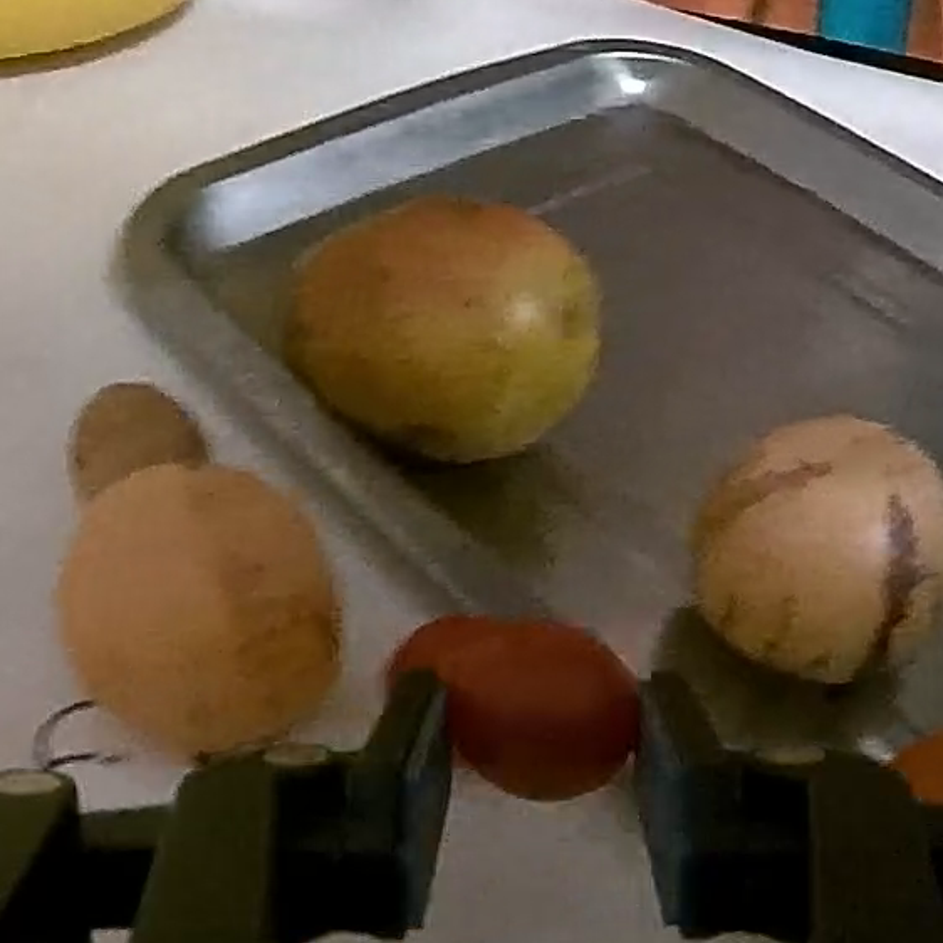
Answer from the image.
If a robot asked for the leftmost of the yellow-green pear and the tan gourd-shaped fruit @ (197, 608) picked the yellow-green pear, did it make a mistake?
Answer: Yes.
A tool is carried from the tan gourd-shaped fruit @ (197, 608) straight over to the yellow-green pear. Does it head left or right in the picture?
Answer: Right.
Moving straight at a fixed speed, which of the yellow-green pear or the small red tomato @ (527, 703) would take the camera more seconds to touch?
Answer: The yellow-green pear.
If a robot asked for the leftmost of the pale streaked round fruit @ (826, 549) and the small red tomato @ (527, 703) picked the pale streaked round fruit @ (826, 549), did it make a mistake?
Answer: Yes.
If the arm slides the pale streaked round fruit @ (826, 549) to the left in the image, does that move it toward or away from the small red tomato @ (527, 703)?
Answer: Toward.
